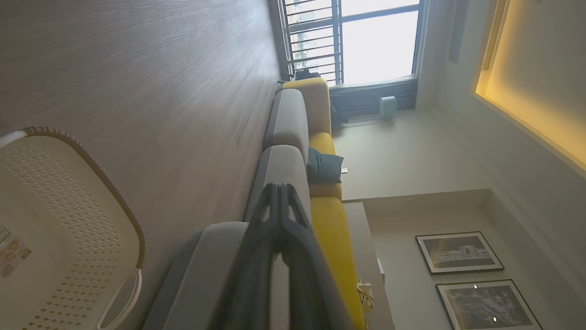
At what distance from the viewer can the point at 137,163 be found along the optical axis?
648 millimetres

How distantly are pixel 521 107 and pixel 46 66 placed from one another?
3204mm

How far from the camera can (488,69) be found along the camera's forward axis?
254.9 centimetres

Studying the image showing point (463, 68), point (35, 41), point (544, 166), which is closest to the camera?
point (35, 41)

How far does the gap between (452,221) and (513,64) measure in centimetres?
163.0

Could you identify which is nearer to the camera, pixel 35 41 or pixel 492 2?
pixel 35 41

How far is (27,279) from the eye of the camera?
1.176 ft

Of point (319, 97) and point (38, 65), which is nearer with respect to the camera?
point (38, 65)

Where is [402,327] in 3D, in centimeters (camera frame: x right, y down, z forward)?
(80.6, 120.3, 181.1)

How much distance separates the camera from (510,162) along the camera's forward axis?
7.557ft

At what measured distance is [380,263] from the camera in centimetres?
219.5

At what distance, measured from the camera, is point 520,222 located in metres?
2.069

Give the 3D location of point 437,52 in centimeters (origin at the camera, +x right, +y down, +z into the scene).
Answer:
(187.9, -146.5, 314.2)

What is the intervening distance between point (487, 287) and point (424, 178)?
1051 millimetres

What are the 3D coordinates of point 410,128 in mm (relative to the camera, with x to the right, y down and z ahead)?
(1551, -479, 3255)

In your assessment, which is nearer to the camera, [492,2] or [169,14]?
[169,14]

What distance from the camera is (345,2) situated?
10.131ft

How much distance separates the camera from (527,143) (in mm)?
2111

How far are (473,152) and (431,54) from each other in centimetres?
138.1

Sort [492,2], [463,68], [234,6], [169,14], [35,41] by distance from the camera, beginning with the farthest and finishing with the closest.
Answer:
[463,68]
[492,2]
[234,6]
[169,14]
[35,41]

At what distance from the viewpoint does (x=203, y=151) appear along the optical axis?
1026mm

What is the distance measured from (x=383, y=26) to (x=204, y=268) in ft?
11.986

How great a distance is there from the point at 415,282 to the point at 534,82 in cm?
204.1
